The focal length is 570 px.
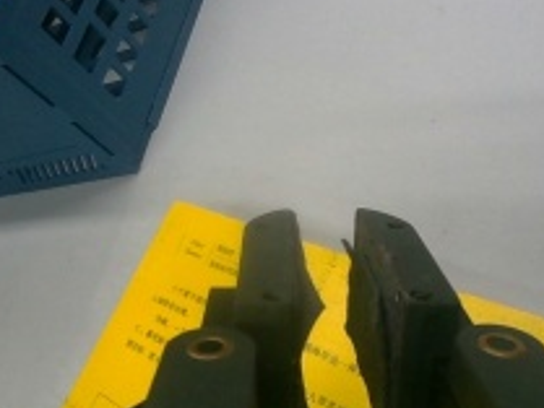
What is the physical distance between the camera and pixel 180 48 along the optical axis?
296 millimetres

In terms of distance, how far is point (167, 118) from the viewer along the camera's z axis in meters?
0.276

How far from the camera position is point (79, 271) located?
0.251 m

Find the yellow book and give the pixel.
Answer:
(141, 362)

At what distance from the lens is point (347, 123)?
22.0 cm

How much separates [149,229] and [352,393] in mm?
127

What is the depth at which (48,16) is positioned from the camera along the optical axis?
235 millimetres

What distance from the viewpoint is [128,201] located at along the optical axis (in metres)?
0.259

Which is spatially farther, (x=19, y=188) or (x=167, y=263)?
(x=19, y=188)

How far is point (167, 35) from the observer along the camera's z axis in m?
0.291

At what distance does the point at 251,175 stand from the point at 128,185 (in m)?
0.068

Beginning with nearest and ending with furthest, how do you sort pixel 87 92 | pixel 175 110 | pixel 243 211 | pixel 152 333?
1. pixel 152 333
2. pixel 243 211
3. pixel 87 92
4. pixel 175 110

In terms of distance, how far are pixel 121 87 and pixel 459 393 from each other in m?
0.230

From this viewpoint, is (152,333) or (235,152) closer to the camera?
(152,333)

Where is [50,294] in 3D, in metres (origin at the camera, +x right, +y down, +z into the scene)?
(-0.099, 0.041, 0.253)

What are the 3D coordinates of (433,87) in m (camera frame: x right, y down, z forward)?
(0.059, -0.043, 0.208)

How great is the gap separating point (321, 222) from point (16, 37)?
0.134m

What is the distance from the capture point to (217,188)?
23.5 cm
